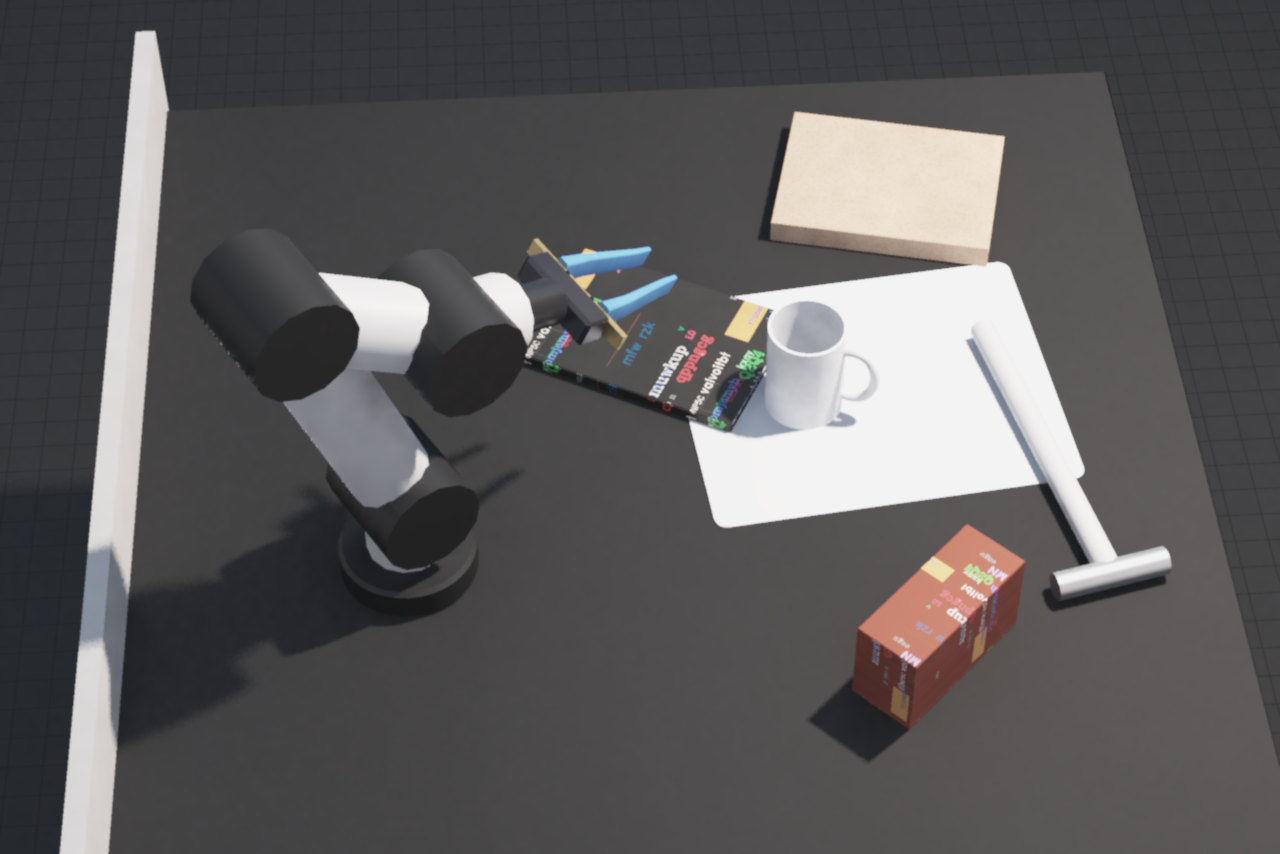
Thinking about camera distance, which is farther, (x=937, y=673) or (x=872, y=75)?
(x=872, y=75)

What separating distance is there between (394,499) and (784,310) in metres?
0.454

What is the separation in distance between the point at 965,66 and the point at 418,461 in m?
2.200

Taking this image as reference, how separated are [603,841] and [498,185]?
82.9 cm

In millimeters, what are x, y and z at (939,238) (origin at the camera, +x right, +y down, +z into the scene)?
(307, -193, 2884)

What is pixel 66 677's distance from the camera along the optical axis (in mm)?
3696

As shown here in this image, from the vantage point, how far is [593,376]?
9.116 feet

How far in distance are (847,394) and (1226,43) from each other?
2.019 metres

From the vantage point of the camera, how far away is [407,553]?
2.532 metres

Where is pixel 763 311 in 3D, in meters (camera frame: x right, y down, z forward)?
(0.124, -0.116, 2.836)

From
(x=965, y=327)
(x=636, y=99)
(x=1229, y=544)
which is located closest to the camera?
(x=965, y=327)

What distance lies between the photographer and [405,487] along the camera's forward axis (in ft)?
8.181

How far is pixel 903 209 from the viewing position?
291.2 cm

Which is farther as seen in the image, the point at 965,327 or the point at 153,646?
the point at 965,327

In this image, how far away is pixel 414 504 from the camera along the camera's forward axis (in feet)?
8.172

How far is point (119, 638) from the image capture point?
2.549 m

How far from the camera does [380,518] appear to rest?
250.6cm
